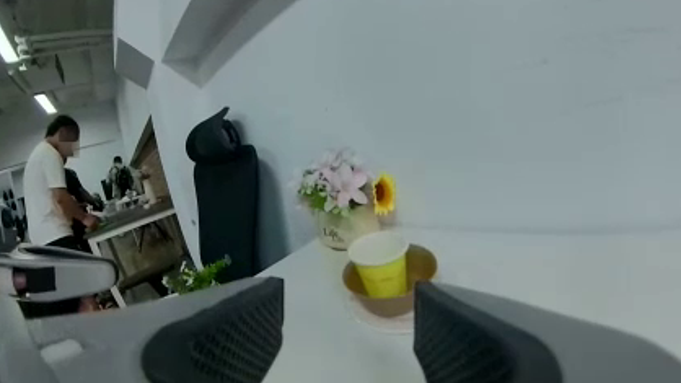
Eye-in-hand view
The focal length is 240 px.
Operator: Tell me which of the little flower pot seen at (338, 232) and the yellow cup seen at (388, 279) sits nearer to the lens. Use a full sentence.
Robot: The little flower pot seen at (338, 232) and the yellow cup seen at (388, 279) differ in depth, and the closer of them is the yellow cup.
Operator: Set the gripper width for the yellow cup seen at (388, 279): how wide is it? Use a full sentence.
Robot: The estimated width of the yellow cup seen at (388, 279) is 0.056 meters.
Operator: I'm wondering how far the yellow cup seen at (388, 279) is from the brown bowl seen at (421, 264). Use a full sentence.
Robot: Measured in 3D, the distance from the brown bowl seen at (421, 264) to the yellow cup seen at (388, 279) is 0.056 meters.
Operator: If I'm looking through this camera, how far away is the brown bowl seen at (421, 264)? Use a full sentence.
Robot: The brown bowl seen at (421, 264) sits 0.293 meters from the camera.
